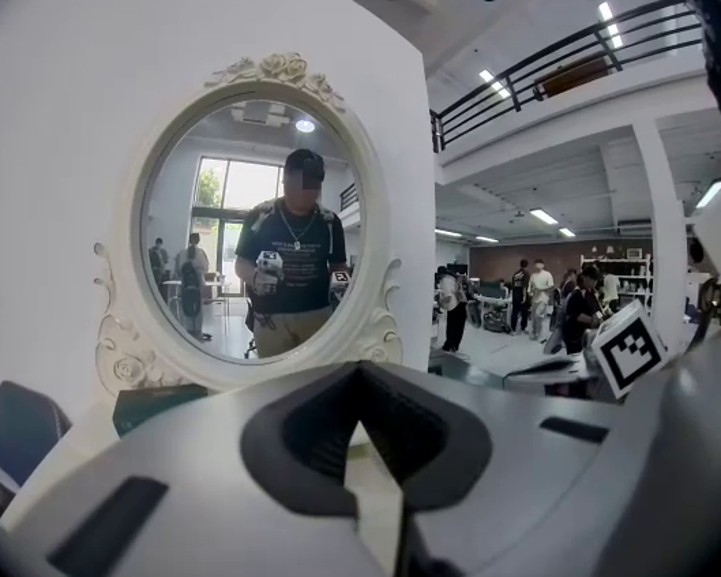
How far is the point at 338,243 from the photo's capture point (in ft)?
1.410

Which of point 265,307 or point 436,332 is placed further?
point 436,332

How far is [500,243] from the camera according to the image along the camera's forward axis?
5.039 meters

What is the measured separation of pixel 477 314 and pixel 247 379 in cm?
570.9

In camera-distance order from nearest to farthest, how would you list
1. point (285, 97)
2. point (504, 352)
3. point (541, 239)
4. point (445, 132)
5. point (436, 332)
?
point (285, 97), point (445, 132), point (504, 352), point (436, 332), point (541, 239)

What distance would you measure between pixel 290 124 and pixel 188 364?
52.1 centimetres

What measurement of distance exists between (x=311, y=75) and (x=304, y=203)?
0.291 meters

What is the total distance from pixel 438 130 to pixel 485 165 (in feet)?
3.860

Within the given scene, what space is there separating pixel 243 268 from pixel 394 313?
36.0 cm

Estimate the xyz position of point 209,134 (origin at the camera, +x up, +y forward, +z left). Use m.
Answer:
(0.302, 0.285, 0.307)

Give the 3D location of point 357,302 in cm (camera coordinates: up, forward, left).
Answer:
(-2.9, 43.0, 0.6)

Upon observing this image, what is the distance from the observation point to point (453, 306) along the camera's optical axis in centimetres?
334.2

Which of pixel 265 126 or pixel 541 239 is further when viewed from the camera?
pixel 541 239

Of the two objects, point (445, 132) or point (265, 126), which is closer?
point (265, 126)

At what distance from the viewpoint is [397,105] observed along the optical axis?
45.0 cm

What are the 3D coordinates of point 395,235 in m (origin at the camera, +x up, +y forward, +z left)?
(0.129, 0.486, -0.087)

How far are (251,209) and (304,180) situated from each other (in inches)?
4.96

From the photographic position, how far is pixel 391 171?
459mm

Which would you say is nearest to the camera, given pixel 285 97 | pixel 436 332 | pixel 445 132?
pixel 285 97

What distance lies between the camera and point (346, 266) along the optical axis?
0.439 m

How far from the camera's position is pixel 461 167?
2.332 m

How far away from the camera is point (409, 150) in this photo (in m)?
0.487

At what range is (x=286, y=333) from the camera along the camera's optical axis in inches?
16.28
